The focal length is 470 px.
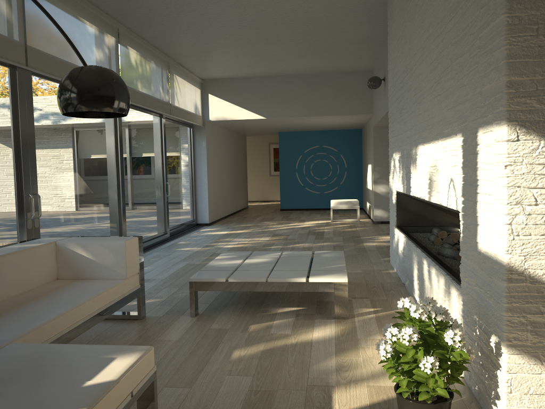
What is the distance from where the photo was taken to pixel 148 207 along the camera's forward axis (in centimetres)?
728

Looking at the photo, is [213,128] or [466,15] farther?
[213,128]

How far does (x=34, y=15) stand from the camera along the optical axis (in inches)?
169

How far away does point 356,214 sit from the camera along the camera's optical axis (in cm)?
1058

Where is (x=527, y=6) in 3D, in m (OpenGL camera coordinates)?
(0.98, 0.74, -1.81)

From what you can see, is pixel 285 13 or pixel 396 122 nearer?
pixel 396 122

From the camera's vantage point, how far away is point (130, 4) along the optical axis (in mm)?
5364

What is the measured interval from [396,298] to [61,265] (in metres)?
2.70

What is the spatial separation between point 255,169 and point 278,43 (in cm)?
1008

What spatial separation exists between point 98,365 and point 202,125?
27.0 feet

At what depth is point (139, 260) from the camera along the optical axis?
11.9ft

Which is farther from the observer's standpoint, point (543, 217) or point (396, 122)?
point (396, 122)

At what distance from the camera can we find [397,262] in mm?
4983

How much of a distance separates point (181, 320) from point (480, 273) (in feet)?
7.39

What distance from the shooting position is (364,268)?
17.4ft

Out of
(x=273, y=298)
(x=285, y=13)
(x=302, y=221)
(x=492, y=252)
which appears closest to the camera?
(x=492, y=252)

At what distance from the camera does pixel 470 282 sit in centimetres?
235

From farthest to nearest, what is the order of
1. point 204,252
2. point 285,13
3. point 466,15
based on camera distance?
point 204,252, point 285,13, point 466,15

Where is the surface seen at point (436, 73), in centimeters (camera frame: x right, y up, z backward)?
(104, 79, -300)

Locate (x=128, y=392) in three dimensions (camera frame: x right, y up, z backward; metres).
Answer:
(-0.55, -0.74, -1.81)

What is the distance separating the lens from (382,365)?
8.84ft

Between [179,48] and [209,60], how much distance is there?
919 mm

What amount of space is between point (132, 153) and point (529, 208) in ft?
18.9
